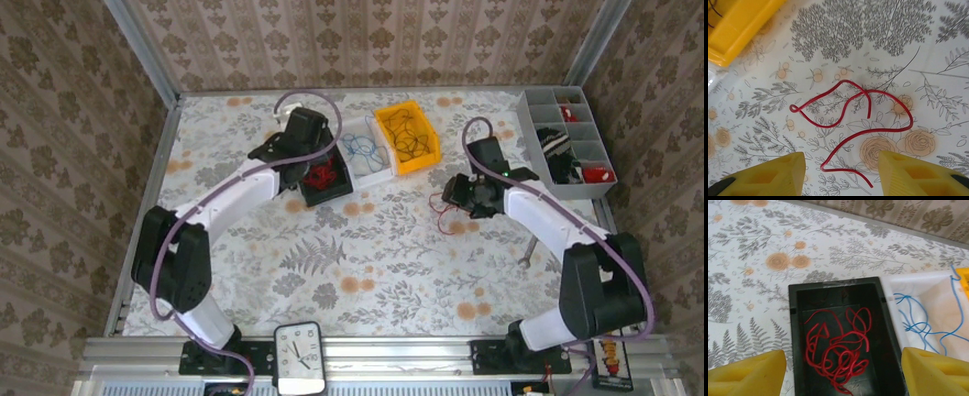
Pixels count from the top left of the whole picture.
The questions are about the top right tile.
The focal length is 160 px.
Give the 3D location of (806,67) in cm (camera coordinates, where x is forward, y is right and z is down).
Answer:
(18.0, -3.8, -3.5)

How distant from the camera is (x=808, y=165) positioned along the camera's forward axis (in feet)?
0.625

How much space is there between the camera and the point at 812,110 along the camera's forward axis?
182 mm

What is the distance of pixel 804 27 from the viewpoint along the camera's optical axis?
0.577ft

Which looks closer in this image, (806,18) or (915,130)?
(915,130)

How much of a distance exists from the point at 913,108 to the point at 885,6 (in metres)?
0.100

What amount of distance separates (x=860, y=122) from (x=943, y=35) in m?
0.110

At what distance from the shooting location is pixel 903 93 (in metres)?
0.151

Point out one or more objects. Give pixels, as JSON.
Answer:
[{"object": "red cable", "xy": [844, 81]}]

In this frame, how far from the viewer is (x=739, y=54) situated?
20.7cm

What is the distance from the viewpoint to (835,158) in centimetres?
17.9

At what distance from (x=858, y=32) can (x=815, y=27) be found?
1.90 inches

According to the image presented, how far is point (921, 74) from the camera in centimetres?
14.5

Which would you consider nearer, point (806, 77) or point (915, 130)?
point (915, 130)

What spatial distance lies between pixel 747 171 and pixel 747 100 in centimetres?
16.6

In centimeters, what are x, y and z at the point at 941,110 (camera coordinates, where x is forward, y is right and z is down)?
(14.2, 9.2, 1.1)

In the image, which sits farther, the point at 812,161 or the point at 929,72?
the point at 812,161

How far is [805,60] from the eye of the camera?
0.179 meters
